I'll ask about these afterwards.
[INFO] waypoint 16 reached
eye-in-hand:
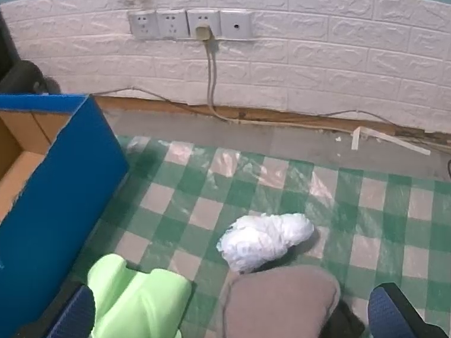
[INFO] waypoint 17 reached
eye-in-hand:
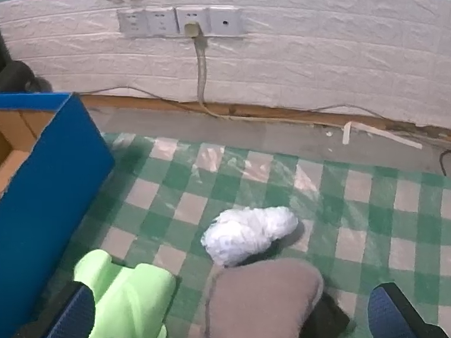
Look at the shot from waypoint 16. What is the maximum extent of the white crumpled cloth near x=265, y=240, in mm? Around 91 millimetres
